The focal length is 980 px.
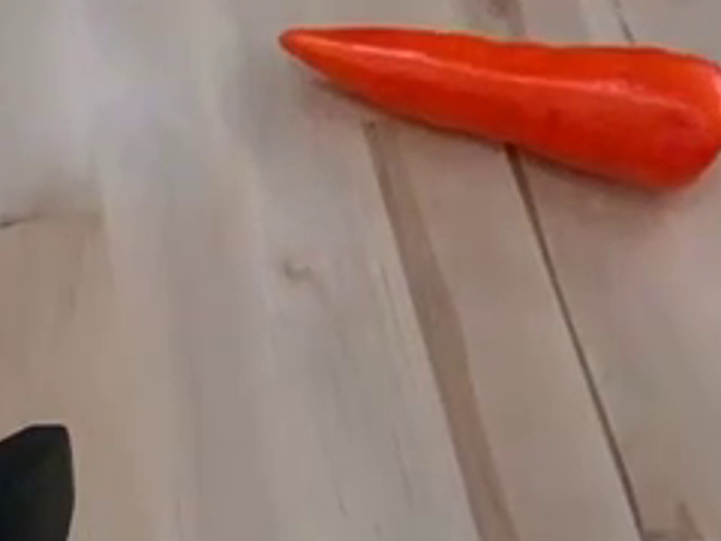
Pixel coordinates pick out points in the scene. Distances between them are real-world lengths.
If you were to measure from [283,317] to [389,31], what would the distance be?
0.098 m

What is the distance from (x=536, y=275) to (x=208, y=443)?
0.367ft

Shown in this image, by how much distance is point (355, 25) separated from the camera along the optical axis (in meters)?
0.347

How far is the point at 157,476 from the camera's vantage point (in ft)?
0.909

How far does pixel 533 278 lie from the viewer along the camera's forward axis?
1.006 feet

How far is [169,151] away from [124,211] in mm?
26

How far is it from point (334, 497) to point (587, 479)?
72 mm

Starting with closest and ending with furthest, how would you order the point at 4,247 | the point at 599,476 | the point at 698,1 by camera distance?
the point at 599,476 < the point at 4,247 < the point at 698,1

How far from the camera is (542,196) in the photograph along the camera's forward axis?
0.319 m

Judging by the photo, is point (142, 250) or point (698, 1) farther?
point (698, 1)

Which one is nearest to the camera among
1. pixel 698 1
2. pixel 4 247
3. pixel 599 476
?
pixel 599 476

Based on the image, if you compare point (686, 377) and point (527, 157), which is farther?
point (527, 157)

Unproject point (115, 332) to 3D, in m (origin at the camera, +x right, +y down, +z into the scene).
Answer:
(-0.073, 0.019, 0.296)

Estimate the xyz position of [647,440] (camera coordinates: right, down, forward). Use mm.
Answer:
(83, 49, 285)

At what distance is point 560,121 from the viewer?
0.987 feet

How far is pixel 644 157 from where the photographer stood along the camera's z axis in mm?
297

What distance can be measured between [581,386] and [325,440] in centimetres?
7.7

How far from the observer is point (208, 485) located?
0.276 metres

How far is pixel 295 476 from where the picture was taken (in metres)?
0.278

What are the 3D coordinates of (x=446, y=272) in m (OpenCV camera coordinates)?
(0.026, 0.001, 0.307)

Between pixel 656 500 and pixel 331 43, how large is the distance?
170mm

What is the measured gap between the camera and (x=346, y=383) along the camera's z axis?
11.44 inches

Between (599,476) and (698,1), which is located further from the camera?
(698,1)
